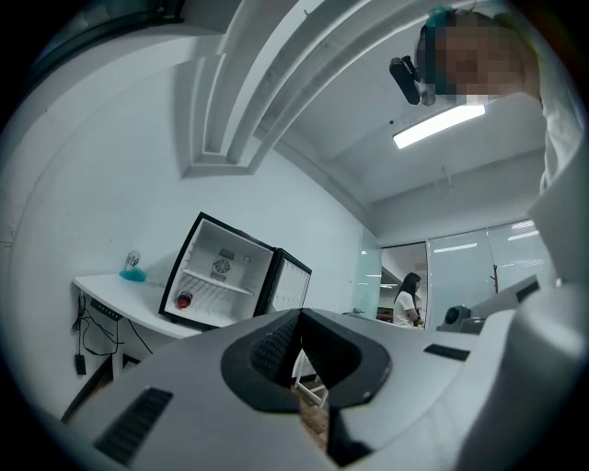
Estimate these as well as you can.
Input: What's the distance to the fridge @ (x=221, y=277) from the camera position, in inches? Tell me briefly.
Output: From the lens, the fridge @ (x=221, y=277) is about 28.0 inches away.
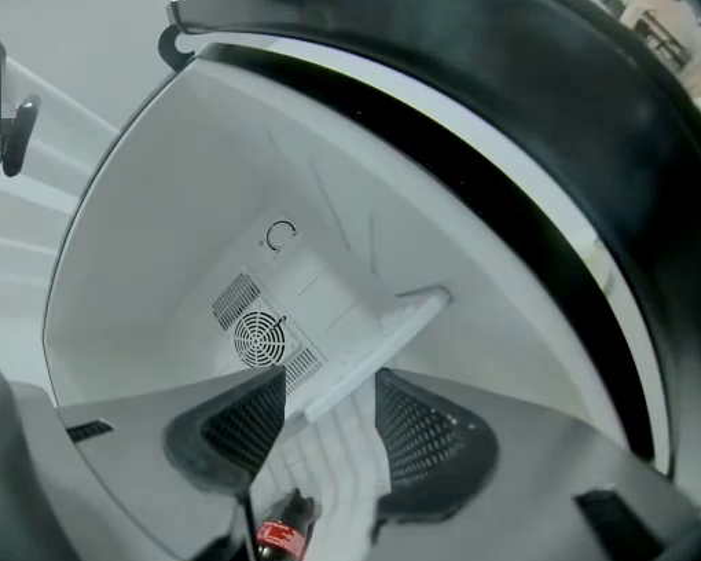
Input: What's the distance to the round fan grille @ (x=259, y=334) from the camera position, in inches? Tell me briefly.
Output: From the lens, the round fan grille @ (x=259, y=334) is about 10.4 inches away.
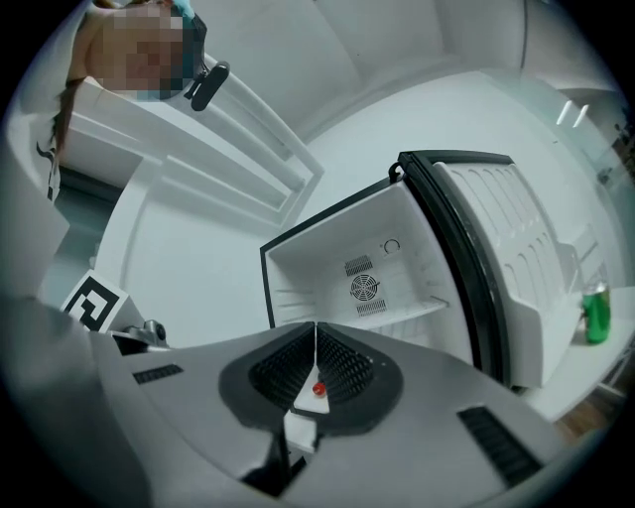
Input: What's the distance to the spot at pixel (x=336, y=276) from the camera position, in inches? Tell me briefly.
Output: From the lens, the spot at pixel (x=336, y=276) is about 19.7 inches away.
